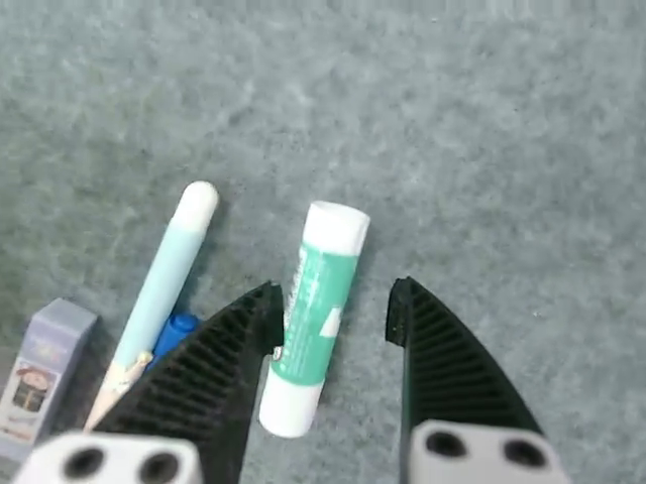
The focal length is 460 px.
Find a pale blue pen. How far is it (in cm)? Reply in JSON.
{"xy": [162, 282], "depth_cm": 15.0}
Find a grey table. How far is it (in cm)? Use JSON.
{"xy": [485, 121], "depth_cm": 14.6}
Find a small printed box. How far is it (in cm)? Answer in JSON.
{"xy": [40, 367], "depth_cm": 15.2}
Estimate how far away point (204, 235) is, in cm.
15.0
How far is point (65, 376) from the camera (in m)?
0.157
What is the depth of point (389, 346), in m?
0.167
